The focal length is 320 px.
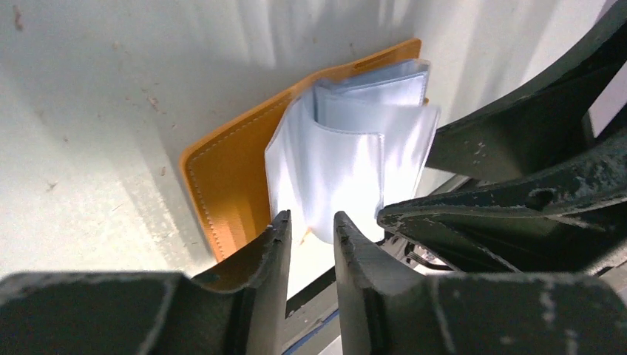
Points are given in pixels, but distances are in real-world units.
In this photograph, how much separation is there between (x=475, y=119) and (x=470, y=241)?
0.068m

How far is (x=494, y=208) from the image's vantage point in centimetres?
12.3

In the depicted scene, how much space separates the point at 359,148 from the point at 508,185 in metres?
0.065

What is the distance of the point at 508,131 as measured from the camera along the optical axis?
0.166 m

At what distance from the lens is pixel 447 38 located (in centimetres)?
21.4

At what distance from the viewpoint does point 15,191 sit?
99 millimetres

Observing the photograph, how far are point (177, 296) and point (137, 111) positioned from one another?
0.097 meters

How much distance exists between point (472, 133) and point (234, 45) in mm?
132

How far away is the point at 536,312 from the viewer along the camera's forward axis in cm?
3.1

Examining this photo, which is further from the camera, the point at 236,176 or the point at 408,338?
the point at 236,176

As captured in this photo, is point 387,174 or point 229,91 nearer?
point 229,91

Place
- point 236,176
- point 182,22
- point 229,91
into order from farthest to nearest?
point 236,176, point 229,91, point 182,22

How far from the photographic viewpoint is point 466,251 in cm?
15.4

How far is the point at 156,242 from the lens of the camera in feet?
0.472

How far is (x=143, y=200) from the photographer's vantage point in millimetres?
129

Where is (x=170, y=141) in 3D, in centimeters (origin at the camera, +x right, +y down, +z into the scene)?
(-5.7, -1.4, 12.4)

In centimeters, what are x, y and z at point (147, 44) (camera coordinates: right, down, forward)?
(-5.5, -4.4, 10.3)

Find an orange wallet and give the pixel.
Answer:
[229, 170]
